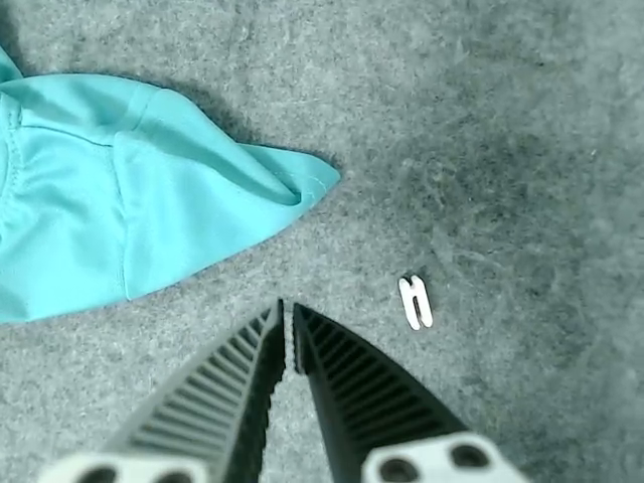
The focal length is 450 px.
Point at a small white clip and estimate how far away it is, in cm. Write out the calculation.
Pixel: (413, 301)
Endpoints: (409, 276), (421, 324)
Apparent size = √((421 − 409)² + (324 − 276)²) = 49 px
Actual size ≈ 2.0 cm
Distance = focal length × actual size ÷ apparent size = 450 × 2.0 ÷ 49 = 18.4 cm
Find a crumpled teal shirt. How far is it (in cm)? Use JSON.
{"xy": [121, 211], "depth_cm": 18.2}
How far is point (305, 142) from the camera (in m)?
0.184
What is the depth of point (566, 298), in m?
0.181
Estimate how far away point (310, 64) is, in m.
0.181
